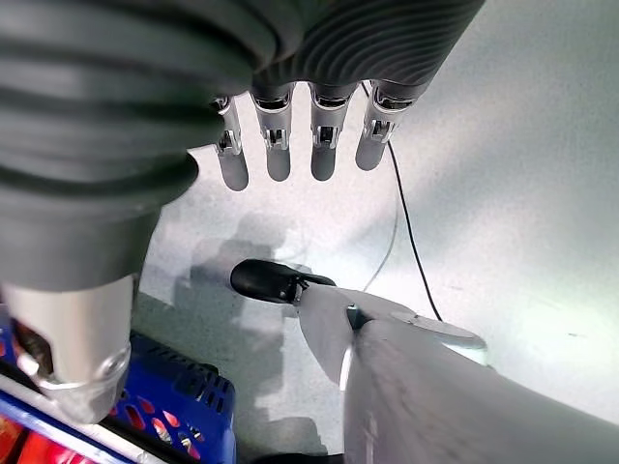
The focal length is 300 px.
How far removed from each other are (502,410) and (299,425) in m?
0.589

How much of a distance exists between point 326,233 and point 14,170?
1.825 ft

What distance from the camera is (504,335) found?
619mm

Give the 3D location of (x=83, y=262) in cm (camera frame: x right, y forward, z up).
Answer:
(-3.2, 4.7, -0.2)

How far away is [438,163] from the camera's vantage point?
592mm

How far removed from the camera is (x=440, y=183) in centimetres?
59.4

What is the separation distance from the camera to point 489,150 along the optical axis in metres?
0.601

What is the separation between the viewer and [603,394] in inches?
25.74

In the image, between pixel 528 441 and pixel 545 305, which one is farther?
pixel 545 305

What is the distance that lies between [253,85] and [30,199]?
0.222ft

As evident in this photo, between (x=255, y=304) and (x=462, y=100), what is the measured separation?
0.547 meters

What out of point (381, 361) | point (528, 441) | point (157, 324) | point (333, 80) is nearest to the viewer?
point (528, 441)

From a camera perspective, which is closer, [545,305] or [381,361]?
[381,361]

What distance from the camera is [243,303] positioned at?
56.0cm

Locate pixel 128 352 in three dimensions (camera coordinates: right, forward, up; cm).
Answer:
(-3.9, 7.2, -2.5)

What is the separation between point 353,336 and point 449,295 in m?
0.523

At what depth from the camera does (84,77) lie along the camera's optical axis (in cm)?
3.6

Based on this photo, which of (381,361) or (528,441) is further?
(381,361)

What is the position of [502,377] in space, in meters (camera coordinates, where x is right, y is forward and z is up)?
(0.060, 0.090, -0.038)

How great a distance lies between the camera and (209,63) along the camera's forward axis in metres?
0.045

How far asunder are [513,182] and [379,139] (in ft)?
1.978

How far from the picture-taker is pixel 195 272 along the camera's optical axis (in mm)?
559

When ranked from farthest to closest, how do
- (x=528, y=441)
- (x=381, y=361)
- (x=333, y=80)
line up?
(x=381, y=361), (x=333, y=80), (x=528, y=441)
